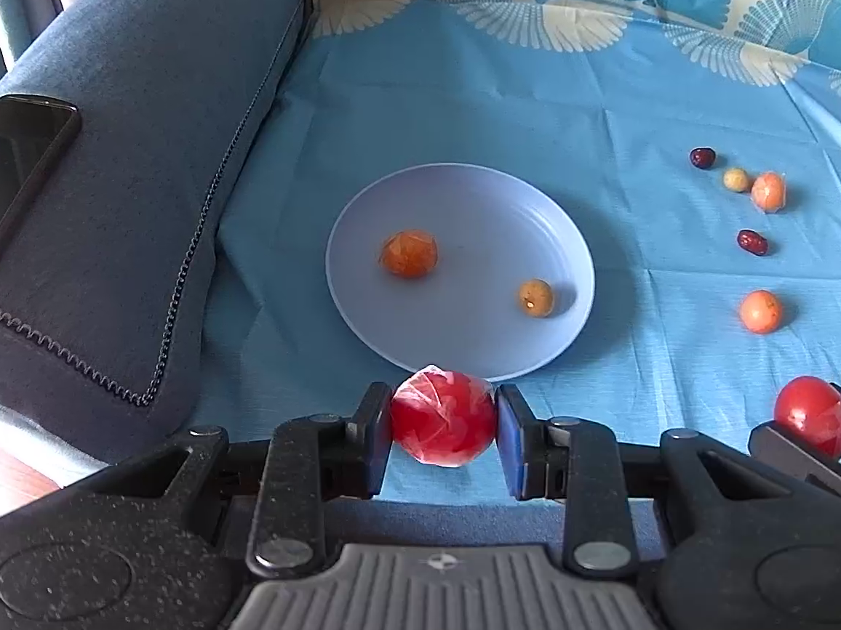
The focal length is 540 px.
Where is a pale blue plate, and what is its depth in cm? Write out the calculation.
Location: (500, 234)
Endpoints: (325, 252), (594, 288)
Apparent span = sqrt((594 - 325)^2 + (288 - 252)^2) = 271 px
Physical span: about 19.8 cm
Distance from the camera = focal length * physical span / apparent span = 540 * 19.8 / 271 = 39.5 cm
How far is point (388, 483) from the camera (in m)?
0.308
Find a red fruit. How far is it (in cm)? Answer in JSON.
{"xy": [807, 408], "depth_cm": 13.7}
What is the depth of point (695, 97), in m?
0.601
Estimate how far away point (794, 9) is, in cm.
63.4
